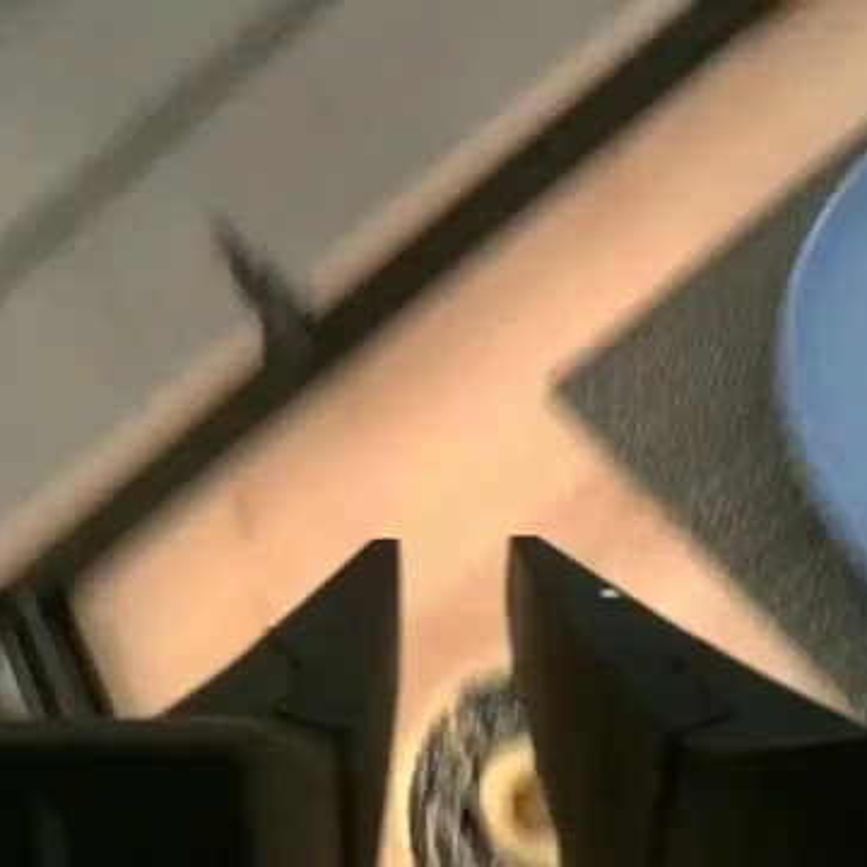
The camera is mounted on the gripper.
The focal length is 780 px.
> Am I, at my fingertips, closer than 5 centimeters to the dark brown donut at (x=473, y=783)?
no
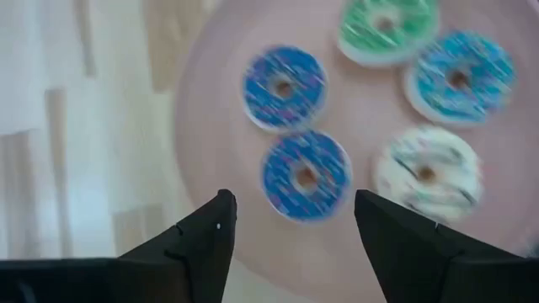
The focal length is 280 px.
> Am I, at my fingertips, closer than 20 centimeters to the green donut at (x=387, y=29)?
yes
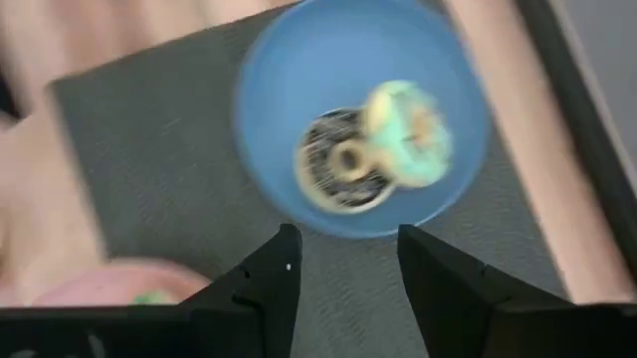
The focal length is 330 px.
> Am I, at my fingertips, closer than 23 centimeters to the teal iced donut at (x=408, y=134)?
yes
